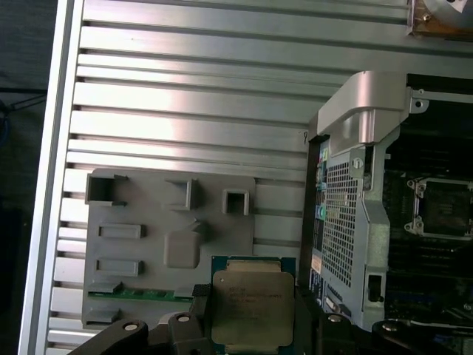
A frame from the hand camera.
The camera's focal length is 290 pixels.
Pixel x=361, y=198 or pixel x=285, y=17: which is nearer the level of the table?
It's pixel x=285, y=17.
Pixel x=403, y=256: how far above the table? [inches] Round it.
It's 1 in up.
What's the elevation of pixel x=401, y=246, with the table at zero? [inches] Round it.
Its height is 1 in.
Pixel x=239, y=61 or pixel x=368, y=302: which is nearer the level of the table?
Pixel x=239, y=61 is lower.
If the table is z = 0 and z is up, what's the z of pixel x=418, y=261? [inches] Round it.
Its height is 1 in.
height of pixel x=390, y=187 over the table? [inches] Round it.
It's 1 in up.
